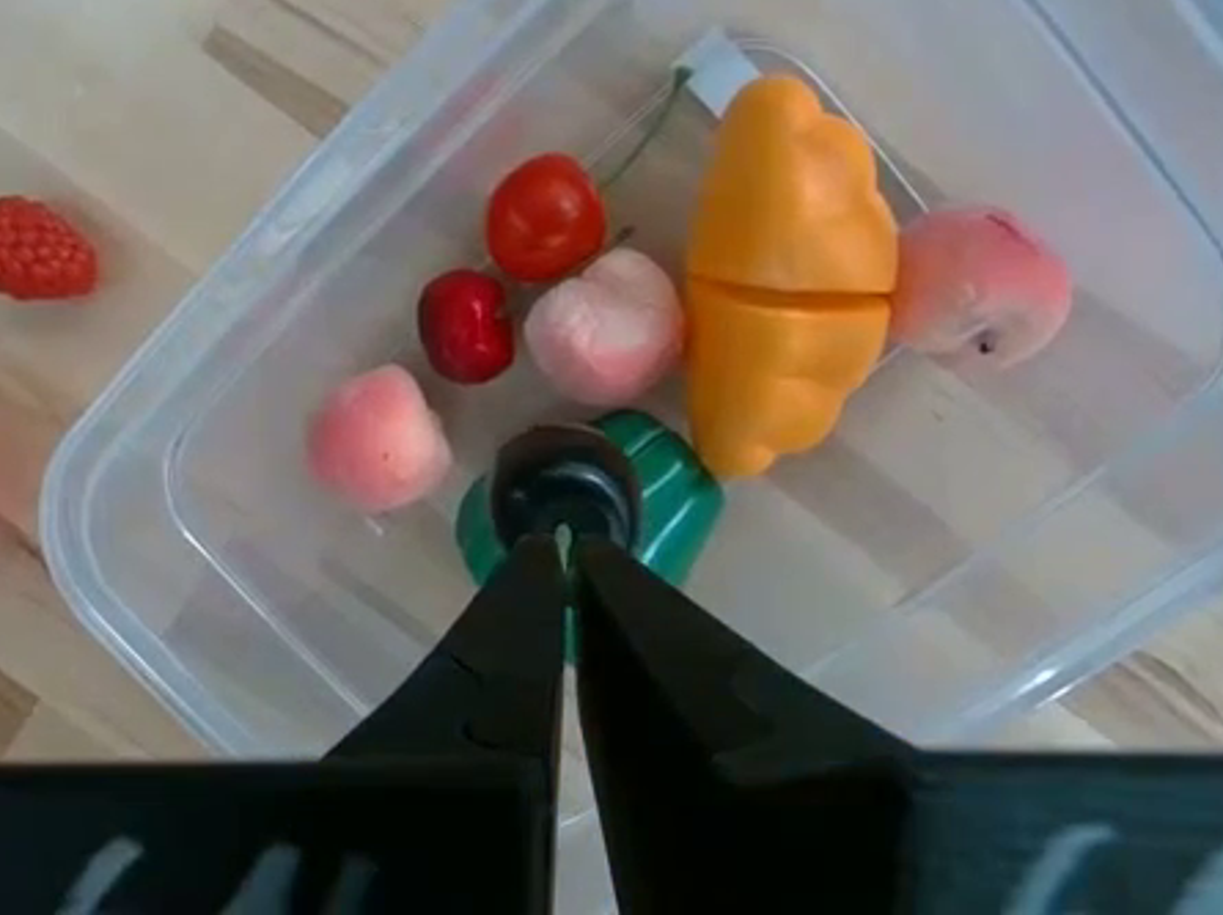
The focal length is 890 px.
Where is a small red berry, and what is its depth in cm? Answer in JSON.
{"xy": [28, 254], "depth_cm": 20.2}
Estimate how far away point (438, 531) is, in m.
0.226
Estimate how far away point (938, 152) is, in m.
0.185
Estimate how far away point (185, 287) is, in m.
0.218
